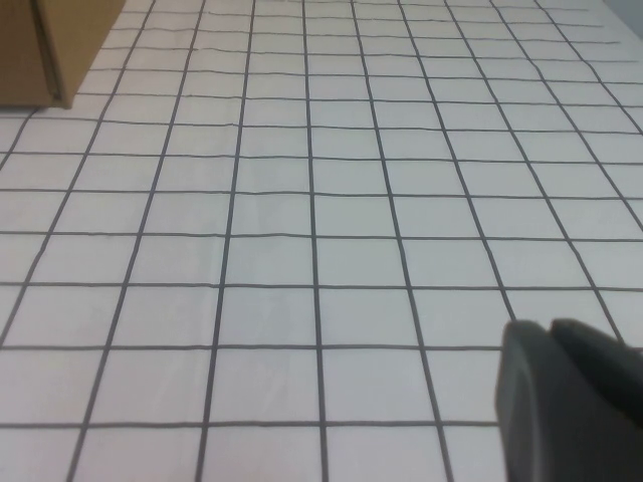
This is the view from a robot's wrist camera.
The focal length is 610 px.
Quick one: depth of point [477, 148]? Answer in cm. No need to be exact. 41cm, roughly.
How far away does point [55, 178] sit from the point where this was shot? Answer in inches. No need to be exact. Roughly 15in from the viewpoint.
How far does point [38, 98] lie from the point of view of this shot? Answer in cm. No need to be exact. Close to 42cm.
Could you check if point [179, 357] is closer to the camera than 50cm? yep
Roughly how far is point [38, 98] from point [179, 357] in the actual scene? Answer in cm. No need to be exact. Approximately 24cm.
